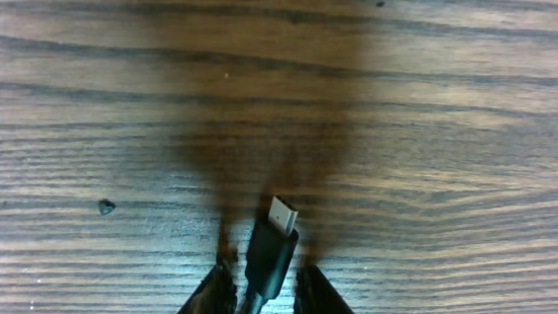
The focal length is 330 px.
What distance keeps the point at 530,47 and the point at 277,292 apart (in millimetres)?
85

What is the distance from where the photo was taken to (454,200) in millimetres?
88

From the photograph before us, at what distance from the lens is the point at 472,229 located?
0.302 feet

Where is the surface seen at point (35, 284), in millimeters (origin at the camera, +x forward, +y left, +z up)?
(96, 73, -38)

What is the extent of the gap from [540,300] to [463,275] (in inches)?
1.17

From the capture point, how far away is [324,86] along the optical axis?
0.07 m

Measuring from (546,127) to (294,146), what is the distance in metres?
0.06

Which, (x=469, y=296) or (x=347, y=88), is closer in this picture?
(x=347, y=88)

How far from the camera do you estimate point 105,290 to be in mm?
97

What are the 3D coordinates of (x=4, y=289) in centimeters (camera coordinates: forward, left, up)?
(9.6, 8.3, -4.0)

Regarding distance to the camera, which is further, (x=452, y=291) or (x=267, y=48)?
(x=452, y=291)

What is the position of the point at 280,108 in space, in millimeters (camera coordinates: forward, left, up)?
(76, 0, 11)

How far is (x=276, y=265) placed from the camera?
8.8 centimetres

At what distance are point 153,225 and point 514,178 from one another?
0.315 ft

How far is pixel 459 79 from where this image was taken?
0.07 m

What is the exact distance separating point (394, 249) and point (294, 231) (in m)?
0.03

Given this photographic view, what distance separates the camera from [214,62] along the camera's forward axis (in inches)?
2.81

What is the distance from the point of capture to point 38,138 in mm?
77

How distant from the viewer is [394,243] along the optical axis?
0.306ft

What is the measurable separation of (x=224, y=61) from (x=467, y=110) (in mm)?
57

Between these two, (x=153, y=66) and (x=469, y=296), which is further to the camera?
(x=469, y=296)
